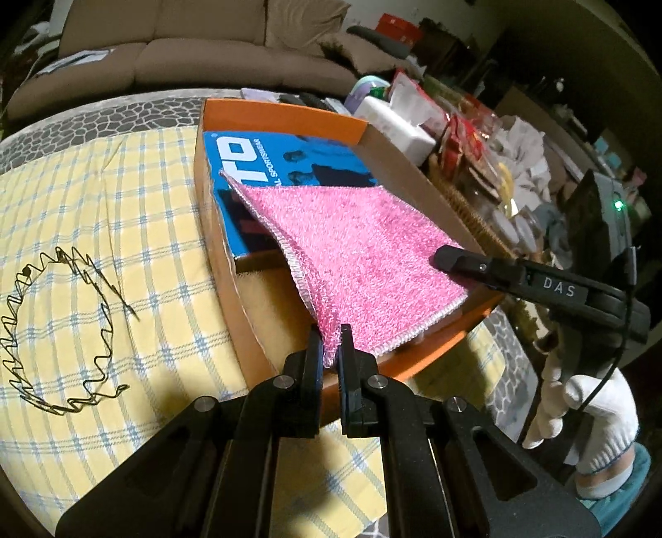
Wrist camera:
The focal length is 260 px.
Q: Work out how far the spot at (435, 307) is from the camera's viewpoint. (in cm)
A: Approx. 15.8 cm.
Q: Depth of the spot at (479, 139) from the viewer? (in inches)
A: Approx. 12.9 in.
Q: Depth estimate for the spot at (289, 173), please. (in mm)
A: Approx. 226 mm.
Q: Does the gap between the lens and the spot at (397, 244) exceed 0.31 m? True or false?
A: False.
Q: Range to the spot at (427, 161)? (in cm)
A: Approx. 51.0 cm.
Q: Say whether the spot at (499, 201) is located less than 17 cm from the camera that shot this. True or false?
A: False.
